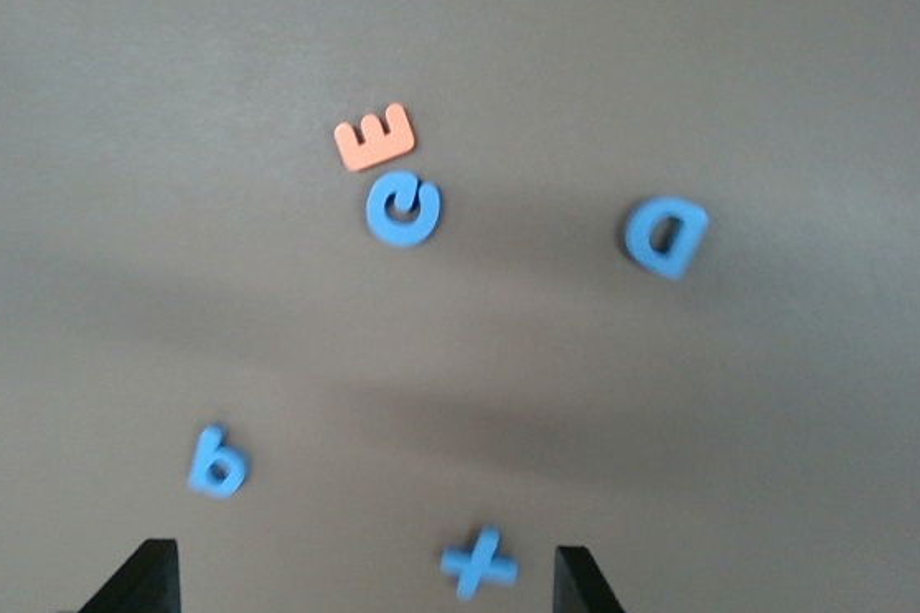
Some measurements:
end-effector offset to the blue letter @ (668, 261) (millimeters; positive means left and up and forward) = -125, 83, 125
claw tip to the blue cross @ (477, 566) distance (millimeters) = 174
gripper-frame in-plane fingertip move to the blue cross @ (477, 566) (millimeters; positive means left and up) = -45, -69
